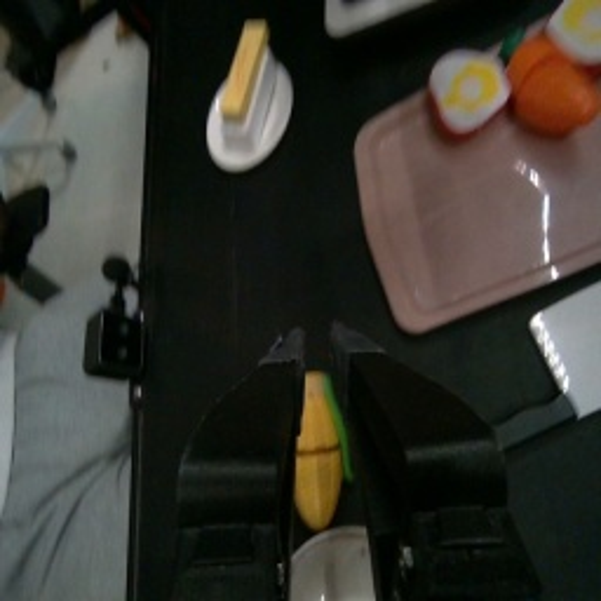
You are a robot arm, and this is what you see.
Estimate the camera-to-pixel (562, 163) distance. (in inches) 10.5in
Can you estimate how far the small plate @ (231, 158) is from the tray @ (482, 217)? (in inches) 9.8in
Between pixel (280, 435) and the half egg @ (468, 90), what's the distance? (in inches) 11.4in
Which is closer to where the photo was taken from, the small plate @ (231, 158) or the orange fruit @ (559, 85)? the orange fruit
